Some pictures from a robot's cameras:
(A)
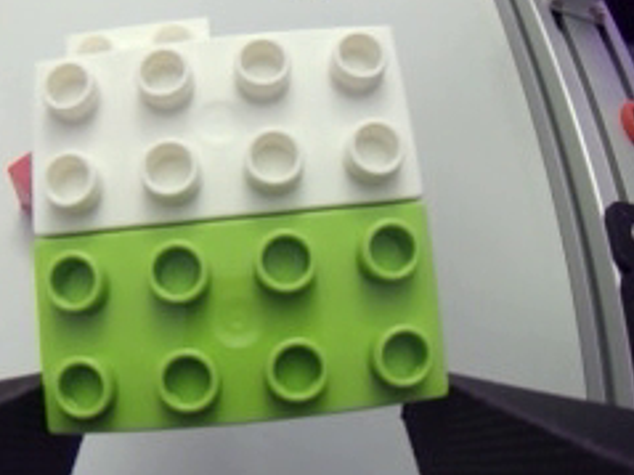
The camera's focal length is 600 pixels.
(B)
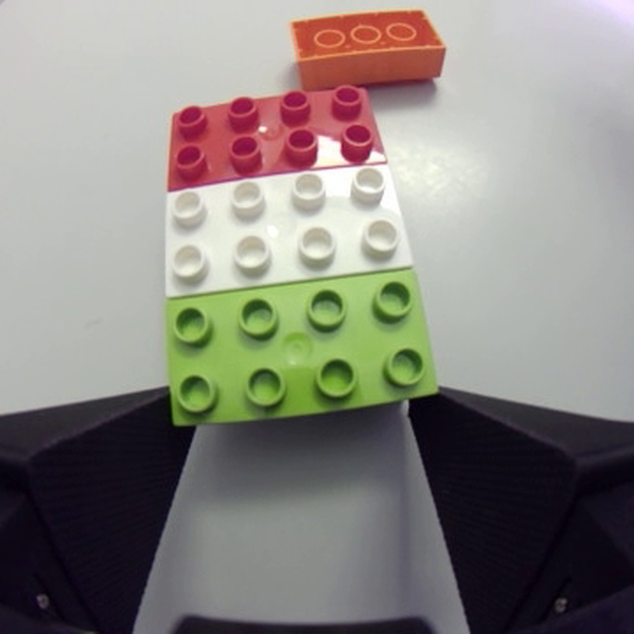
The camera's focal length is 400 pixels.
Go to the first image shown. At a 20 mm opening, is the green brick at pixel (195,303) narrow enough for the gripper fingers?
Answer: nope
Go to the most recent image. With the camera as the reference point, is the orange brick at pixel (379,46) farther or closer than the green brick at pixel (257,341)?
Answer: farther
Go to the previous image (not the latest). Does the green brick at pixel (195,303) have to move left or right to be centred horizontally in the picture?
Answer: right
